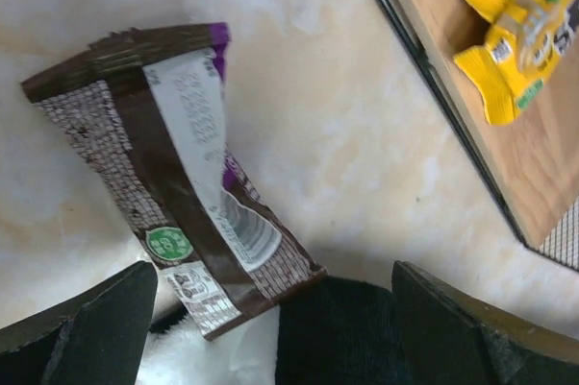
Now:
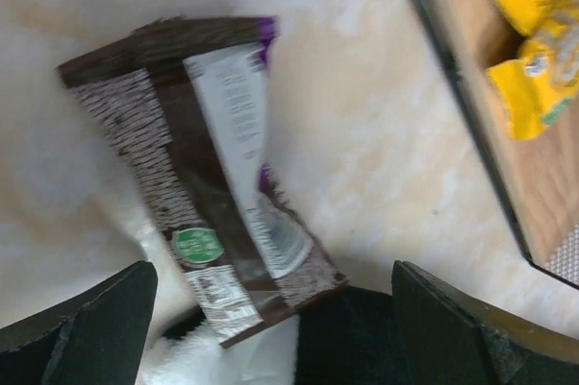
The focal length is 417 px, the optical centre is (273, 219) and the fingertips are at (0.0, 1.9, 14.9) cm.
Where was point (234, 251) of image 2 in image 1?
[203, 247]
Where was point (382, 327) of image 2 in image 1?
[361, 316]
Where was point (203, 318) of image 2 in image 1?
[185, 312]
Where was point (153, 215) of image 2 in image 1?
[125, 217]
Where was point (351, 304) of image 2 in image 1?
[330, 294]
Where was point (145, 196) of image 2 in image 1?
[115, 199]
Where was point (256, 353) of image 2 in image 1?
[241, 344]
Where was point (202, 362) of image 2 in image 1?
[186, 354]
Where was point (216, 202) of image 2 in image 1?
[185, 201]
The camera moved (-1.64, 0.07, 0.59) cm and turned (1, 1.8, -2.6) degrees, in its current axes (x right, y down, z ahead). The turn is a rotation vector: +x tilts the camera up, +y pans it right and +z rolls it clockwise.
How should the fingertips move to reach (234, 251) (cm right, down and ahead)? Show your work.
Match in image 1: (203, 247)
Lens distortion: small
With the camera's turn undone = (203, 247) rotated by (-1, -1.8, 2.6) degrees = (188, 251)
Parallax in x = 188 - 234 = -46 px
Pixels from centre = 188 - 273 = -85 px
Depth = (focal length × move right - pixels from centre × move ahead) / parallax = (417 × (-1.64) - (-85) × 0.59) / (-46) = (-683.88 - (-50.15)) / (-46) = -633.73 / (-46) = 13.8 cm
Right of the camera = (x - centre x) × depth / focal length = (234 - 273) × 13.8 / 417 = -1.3 cm
Down from the camera = (y - centre y) × depth / focal length = (251 - 219) × 13.8 / 417 = 1.1 cm
Offset = (right, down, depth) - fingertips = (-1.3, 1.1, 13.8) - (0.0, 1.9, 14.9) = (-1.3, -0.8, -1.1) cm
Would the fingertips close on that exact spot? maybe
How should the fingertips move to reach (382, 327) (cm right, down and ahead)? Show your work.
Match in image 1: (361, 316)
Lens distortion: small
With the camera's turn undone = (361, 316) rotated by (-1, -1.8, 2.6) degrees = (343, 327)
Parallax in x = 343 - 382 = -39 px
Pixels from centre = 343 - 273 = 70 px
Depth = (focal length × move right - pixels from centre × move ahead) / parallax = (417 × (-1.64) - 70 × 0.59) / (-39) = (-683.88 - 41.3) / (-39) = -725.18 / (-39) = 18.6 cm
Right of the camera = (x - centre x) × depth / focal length = (382 - 273) × 18.6 / 417 = 4.9 cm
Down from the camera = (y - centre y) × depth / focal length = (327 - 219) × 18.6 / 417 = 4.8 cm
Offset = (right, down, depth) - fingertips = (4.9, 4.8, 18.6) - (0.0, 1.9, 14.9) = (4.9, 2.9, 3.7) cm
Would the fingertips close on that exact spot? no
